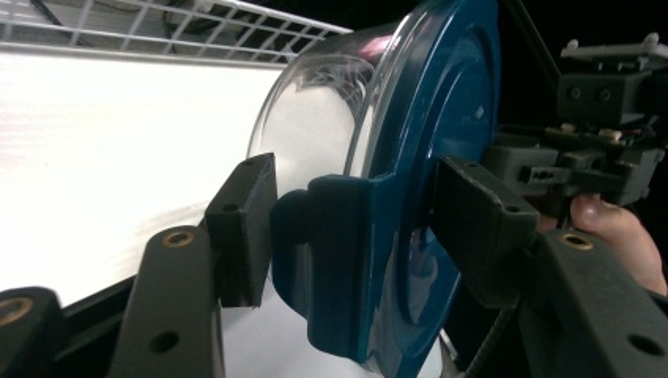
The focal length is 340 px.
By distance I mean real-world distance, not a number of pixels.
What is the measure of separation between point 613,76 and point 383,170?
19.1 centimetres

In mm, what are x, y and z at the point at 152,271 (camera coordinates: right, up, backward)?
(-34, -16, -64)

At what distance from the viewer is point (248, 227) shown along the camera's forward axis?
8.0 centimetres

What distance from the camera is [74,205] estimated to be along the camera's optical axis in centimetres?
15.0

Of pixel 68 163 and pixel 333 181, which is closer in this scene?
pixel 333 181

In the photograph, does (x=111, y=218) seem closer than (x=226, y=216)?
No

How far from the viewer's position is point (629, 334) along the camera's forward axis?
0.048m

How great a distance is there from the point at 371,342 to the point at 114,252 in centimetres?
12.4

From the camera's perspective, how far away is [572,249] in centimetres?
6.8

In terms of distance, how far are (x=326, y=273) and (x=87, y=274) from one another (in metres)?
0.115

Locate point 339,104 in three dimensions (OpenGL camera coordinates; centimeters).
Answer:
(0.2, 3.1, -12.5)

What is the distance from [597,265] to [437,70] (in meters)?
0.066

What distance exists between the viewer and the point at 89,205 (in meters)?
0.154

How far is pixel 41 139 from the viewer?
0.152 meters

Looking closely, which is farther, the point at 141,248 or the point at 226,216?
the point at 141,248

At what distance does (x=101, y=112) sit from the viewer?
175 millimetres

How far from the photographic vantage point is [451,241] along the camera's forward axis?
10.4 centimetres

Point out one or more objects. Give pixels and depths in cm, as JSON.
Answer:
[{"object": "lid", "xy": [429, 158], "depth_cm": 11.1}]
